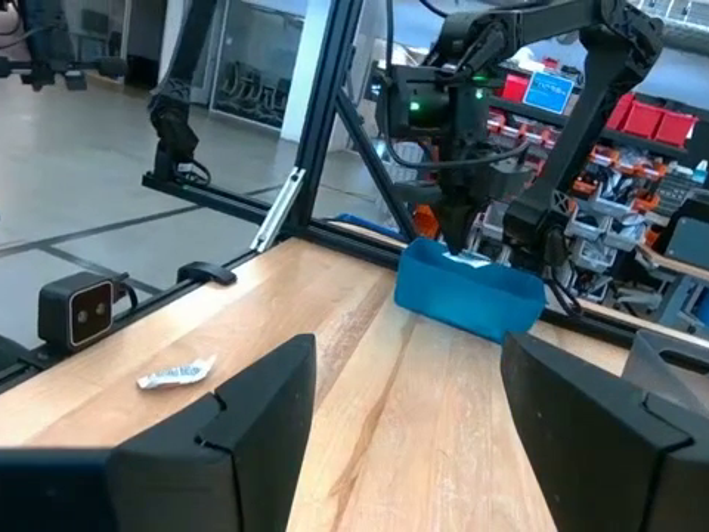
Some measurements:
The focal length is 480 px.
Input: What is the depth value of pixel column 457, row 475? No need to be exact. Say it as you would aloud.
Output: Thirty-five centimetres
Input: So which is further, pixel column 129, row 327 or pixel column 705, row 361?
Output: Pixel column 705, row 361
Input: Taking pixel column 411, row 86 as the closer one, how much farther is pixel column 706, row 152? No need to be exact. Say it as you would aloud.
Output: Two hundred ninety-seven centimetres
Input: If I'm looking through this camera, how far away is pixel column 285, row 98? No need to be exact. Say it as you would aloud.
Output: Five hundred three centimetres
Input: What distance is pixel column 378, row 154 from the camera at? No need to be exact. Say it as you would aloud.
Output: Seventy centimetres
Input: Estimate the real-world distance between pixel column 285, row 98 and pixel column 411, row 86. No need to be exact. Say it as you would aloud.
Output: Four hundred eighty-four centimetres
